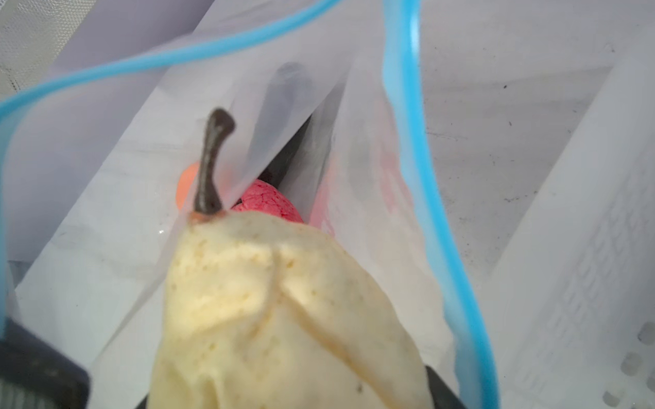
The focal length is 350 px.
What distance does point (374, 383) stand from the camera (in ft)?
0.22

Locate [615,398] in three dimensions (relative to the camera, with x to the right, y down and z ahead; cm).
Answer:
(13.5, 8.6, 18.3)

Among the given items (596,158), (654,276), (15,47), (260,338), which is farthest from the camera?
(15,47)

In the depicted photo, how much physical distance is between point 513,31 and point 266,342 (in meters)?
0.28

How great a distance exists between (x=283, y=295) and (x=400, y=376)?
27 millimetres

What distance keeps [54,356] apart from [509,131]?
258mm

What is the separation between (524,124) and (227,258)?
0.767ft

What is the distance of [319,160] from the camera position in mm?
300

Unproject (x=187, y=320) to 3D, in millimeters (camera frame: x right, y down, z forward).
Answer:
(-27, 21, 66)

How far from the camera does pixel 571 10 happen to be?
0.818 feet

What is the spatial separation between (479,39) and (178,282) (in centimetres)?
28.3

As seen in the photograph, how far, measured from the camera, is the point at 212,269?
0.222ft

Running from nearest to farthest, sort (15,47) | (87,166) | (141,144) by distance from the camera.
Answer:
(15,47)
(141,144)
(87,166)

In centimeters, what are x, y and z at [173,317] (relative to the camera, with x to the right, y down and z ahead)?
(-3.1, 2.1, 6.7)

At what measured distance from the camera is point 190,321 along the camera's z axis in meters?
0.07

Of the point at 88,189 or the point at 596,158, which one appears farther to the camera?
the point at 88,189

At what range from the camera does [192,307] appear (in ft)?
0.22

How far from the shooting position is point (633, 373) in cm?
18.3

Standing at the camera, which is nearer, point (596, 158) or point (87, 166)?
point (596, 158)

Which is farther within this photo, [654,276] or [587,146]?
[654,276]

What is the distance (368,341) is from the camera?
7.0 cm

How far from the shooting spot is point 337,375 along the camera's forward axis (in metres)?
0.06

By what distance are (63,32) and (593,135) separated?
403mm
